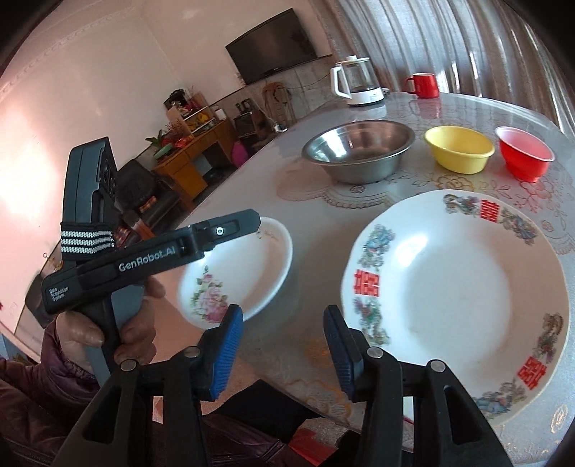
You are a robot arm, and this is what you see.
**What is the distance between the camera and the point at (415, 347)? Answer in a sentence.**
The photo places the point at (415, 347) at a depth of 125 mm.

**How far from the point at (125, 203) is the point at (415, 347)? Answer in a sentence.**
The estimated distance from the point at (125, 203) to the point at (415, 347) is 2915 mm.

**Quick one: depth of the point at (294, 258)? Answer in a sentence.**
The distance between the camera and the point at (294, 258) comes out to 248 mm.

**Check whether the distance from the camera to the point at (344, 197) is below 100 mm. (Y/N)**
N.

**Out of the point at (125, 203) and the point at (403, 91), which one is the farther away? Answer in a sentence.**
Of the point at (125, 203) and the point at (403, 91), the one sitting further away is the point at (125, 203).

**Range to the point at (240, 95)? Answer in a sentence.**
From the viewpoint of this photo, the point at (240, 95) is 2218 mm away.

**How far back from the lens is the point at (404, 107)? Answer in a sentence.**
By my estimate, the point at (404, 107) is 462 mm from the camera.

